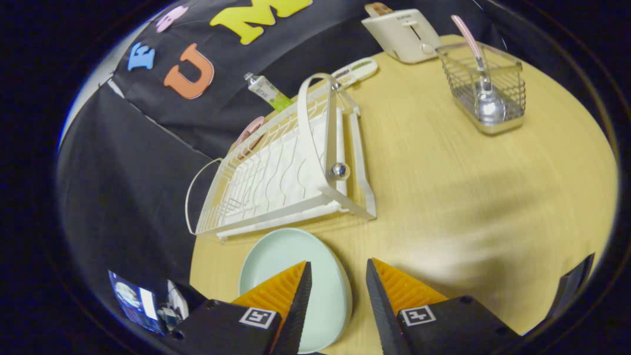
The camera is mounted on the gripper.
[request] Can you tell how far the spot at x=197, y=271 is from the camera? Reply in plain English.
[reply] The camera is 17.7 inches from the spot at x=197, y=271.
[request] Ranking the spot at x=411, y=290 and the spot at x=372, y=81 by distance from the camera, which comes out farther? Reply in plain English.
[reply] It's the spot at x=372, y=81.
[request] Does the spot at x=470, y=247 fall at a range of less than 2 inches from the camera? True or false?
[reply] false
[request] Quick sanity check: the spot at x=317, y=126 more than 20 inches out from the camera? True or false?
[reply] false
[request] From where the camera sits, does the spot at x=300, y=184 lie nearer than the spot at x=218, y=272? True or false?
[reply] true
